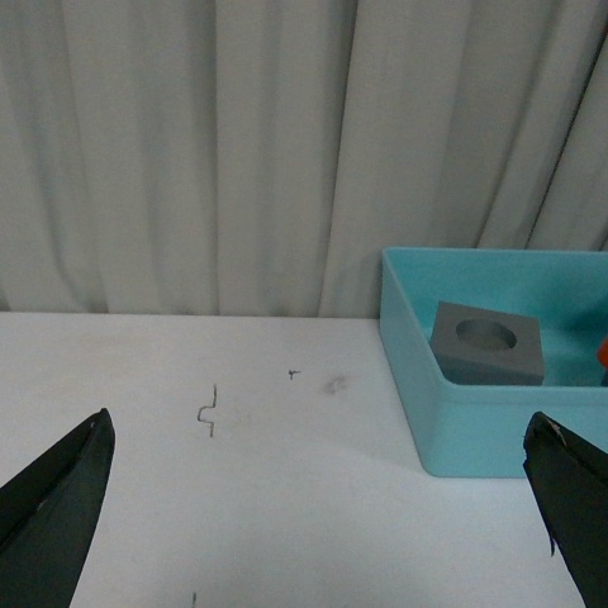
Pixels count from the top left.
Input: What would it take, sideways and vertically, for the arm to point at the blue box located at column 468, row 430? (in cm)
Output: 14.2cm to the right and 19.1cm down.
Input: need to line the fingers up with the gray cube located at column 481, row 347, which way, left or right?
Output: Right, judging by the image.
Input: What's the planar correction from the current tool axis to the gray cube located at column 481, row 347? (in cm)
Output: Move 18.0cm to the right and 17.5cm down.
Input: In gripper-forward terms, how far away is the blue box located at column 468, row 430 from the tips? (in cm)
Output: The blue box located at column 468, row 430: 19.9cm.
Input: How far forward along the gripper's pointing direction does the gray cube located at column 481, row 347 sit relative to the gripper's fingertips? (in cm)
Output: It's 28.3cm.
